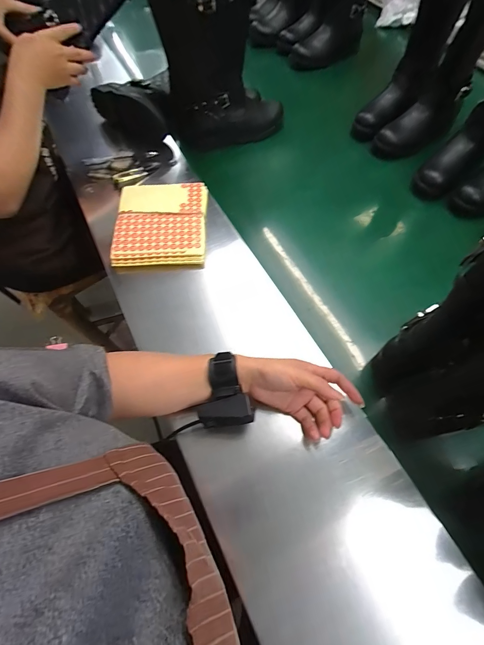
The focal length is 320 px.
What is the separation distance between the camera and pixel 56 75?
0.582m

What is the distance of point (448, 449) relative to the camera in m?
0.462

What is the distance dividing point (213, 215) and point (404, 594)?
0.801 metres

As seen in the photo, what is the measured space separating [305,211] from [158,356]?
0.797 metres

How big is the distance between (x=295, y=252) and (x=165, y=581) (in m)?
1.096

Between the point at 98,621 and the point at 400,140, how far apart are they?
0.894m

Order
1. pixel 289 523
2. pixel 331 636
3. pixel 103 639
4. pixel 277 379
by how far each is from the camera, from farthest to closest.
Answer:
pixel 289 523 > pixel 331 636 > pixel 277 379 > pixel 103 639

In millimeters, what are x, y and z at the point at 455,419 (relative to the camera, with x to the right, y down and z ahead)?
(246, 112, 365)

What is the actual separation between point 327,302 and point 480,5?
0.884 m

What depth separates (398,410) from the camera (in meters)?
0.398

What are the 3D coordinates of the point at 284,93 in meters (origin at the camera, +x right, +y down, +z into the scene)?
(0.138, -0.750, 1.035)

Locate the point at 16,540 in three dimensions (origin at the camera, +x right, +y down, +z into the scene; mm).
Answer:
(-124, 120, 174)

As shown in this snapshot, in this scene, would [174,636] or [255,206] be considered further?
[255,206]

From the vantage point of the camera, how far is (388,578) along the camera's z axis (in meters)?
0.613

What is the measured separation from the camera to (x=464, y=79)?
648 millimetres

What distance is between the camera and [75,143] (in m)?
0.846

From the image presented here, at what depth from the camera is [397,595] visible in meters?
0.586

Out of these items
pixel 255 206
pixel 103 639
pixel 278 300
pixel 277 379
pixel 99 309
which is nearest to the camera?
pixel 103 639

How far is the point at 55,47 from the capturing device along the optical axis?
570mm

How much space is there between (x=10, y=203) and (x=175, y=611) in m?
0.643

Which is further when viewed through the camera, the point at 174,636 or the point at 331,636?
the point at 331,636

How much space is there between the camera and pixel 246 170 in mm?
832

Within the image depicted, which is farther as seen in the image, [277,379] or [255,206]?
[255,206]
